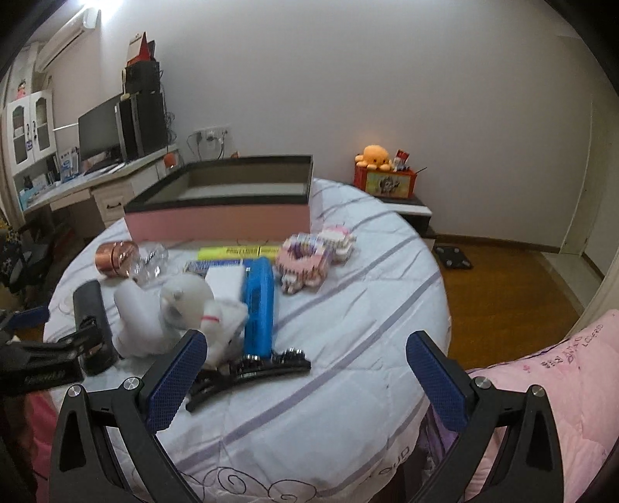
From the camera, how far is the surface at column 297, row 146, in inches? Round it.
Approximately 50 in.
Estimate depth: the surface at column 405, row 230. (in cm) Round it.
Maybe 33 cm.
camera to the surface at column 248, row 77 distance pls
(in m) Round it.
That's 1.01 m.
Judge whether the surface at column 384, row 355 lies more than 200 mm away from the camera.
no
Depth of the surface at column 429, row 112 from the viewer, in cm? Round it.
Around 108 cm.
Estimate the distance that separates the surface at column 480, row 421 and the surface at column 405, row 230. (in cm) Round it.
Approximately 32 cm.
